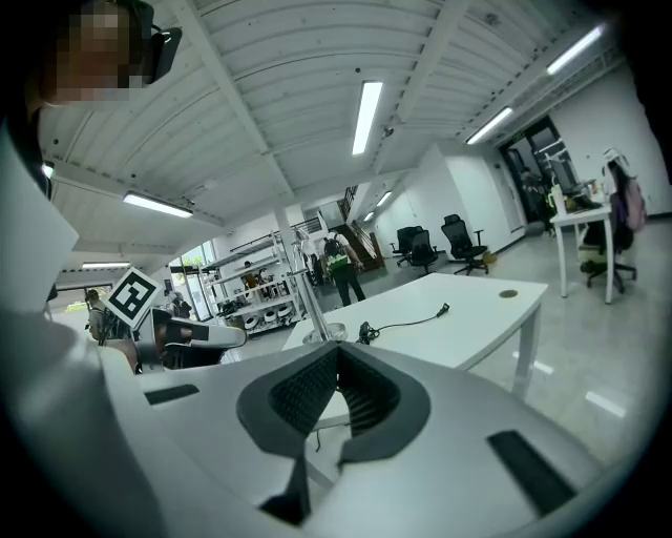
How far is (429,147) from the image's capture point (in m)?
2.732

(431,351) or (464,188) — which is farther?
(464,188)

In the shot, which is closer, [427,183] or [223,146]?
[223,146]

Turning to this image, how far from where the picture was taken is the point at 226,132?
4.378 feet

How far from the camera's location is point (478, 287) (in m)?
0.428

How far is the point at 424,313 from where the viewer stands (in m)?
0.444

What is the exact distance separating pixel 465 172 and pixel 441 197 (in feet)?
2.468

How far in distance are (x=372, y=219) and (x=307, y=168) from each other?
2891 mm

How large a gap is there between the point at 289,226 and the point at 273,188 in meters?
0.883

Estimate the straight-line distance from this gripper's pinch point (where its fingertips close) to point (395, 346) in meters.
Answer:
0.326

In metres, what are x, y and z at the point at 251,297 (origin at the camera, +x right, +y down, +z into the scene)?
(-2.063, 0.819, 3.540)

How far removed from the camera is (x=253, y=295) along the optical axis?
351.7 cm

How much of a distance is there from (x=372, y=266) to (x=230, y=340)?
194.26 inches

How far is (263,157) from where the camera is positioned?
74.03 inches

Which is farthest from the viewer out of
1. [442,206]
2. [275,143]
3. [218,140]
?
[442,206]

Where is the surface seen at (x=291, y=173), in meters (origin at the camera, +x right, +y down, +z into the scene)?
(-0.871, -1.739, 2.760)

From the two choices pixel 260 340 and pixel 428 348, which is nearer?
pixel 428 348

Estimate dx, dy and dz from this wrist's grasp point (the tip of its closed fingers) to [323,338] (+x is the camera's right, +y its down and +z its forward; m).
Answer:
(-0.033, 0.180, 0.361)

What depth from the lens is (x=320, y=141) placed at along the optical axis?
2.116 meters

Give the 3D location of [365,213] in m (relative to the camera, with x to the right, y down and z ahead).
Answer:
(0.964, -1.657, 5.045)

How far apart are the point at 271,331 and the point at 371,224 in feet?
13.754

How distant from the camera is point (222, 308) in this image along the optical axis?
3.139m

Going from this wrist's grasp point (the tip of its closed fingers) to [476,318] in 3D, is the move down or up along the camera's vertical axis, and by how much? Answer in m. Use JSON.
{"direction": "down", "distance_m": 0.081}

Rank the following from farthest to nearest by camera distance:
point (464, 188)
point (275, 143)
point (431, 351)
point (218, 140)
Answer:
point (464, 188) > point (275, 143) > point (218, 140) > point (431, 351)

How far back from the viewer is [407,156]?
3.070 metres

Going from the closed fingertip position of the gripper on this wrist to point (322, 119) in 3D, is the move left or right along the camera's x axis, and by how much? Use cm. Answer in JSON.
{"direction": "left", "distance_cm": 17.7}

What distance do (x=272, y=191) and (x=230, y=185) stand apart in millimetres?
940
